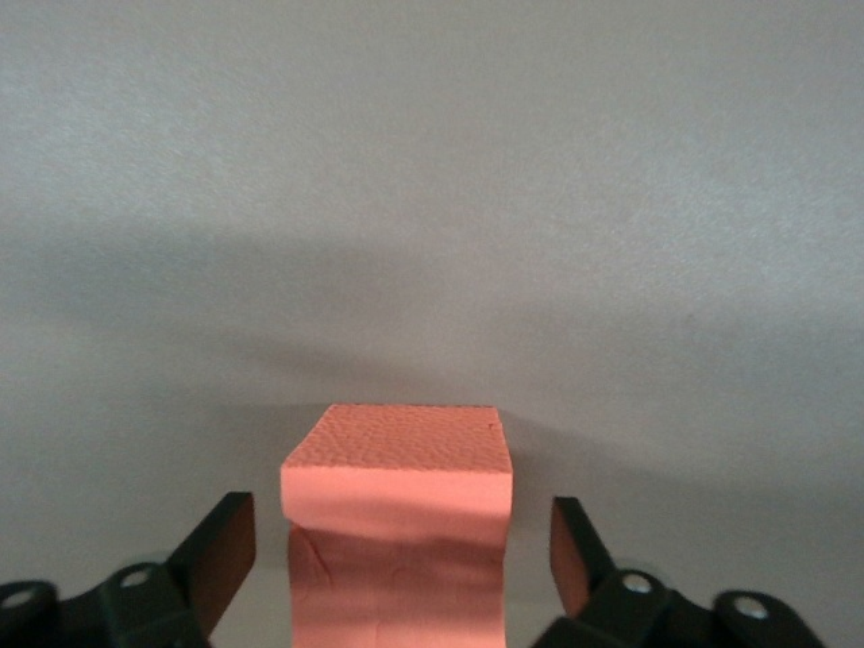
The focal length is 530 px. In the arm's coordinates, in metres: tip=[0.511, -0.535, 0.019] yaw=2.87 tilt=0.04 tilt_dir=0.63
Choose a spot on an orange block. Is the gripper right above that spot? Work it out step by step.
Orange block: pixel (397, 492)
Going straight down, the gripper lands at: (403, 527)
Error right in the picture: about 0.002 m
Error up in the picture: about 0.026 m
Picture right, in the arm's axes = (cos(yaw), sin(yaw)) = (cos(2.87), sin(2.87)) = (-0.963, 0.268)
Picture up, in the arm's axes = (-sin(yaw), cos(yaw)) = (-0.268, -0.963)
Move = error right * picture right + error up * picture up = 0.002 * (-0.963, 0.268) + 0.026 * (-0.268, -0.963) = (-0.009, -0.025) m
Target = tip + move = (0.511, -0.535) + (-0.009, -0.025) = (0.502, -0.560) m
Length of the move = sqrt((-0.009)^2 + (-0.025)^2) = 0.027 m
Lined up (within 0.02 m)? 0.027 >= 0.02, so no
